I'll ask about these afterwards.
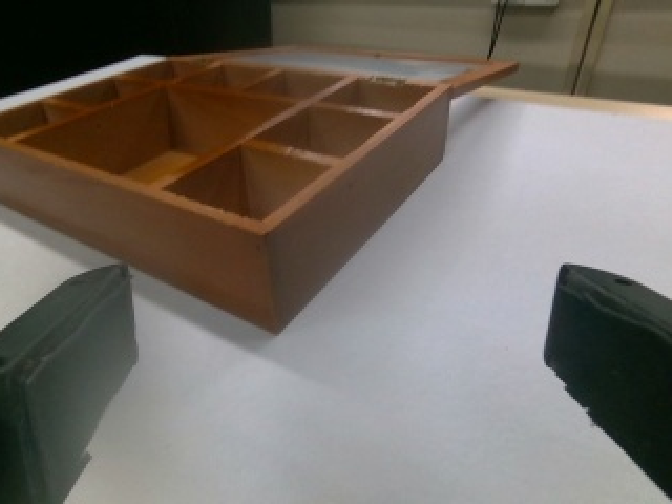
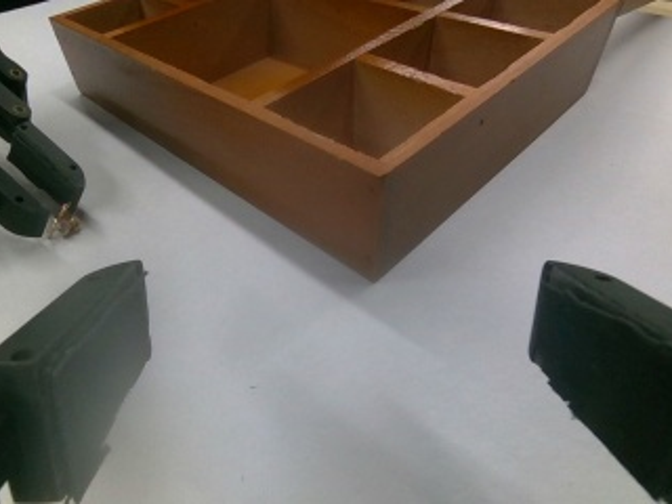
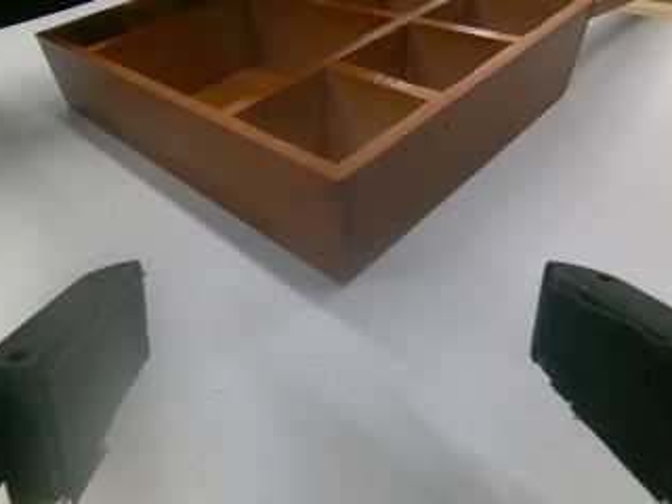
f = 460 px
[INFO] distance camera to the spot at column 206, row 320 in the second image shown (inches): 6.5
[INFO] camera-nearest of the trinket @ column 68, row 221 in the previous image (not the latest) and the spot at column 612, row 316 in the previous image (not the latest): spot at column 612, row 316 in the previous image (not the latest)
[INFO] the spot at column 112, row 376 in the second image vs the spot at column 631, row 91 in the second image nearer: spot at column 112, row 376 in the second image
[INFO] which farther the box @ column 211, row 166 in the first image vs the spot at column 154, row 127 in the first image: spot at column 154, row 127 in the first image
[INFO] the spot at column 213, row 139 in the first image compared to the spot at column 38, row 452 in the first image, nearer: spot at column 38, row 452 in the first image
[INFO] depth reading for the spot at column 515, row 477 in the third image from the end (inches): 5.5
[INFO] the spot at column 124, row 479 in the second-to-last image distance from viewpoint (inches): 4.9
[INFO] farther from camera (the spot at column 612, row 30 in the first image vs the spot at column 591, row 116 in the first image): spot at column 612, row 30 in the first image
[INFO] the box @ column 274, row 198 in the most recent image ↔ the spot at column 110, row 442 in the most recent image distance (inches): 3.9
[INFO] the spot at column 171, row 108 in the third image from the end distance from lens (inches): 13.1
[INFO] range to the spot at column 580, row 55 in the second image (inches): 9.0
